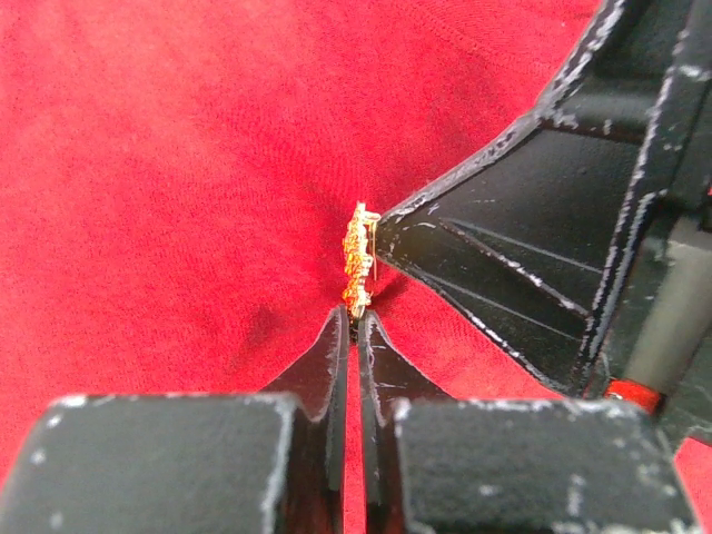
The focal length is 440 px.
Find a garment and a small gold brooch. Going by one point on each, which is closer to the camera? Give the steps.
Garment: pixel (194, 145), depth ≈ 16.4 cm
Small gold brooch: pixel (362, 225), depth ≈ 14.3 cm
Compare the depths: 14.3 < 16.4
Closer: small gold brooch
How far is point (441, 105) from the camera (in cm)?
16.9
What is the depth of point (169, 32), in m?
0.164
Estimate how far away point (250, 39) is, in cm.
16.6
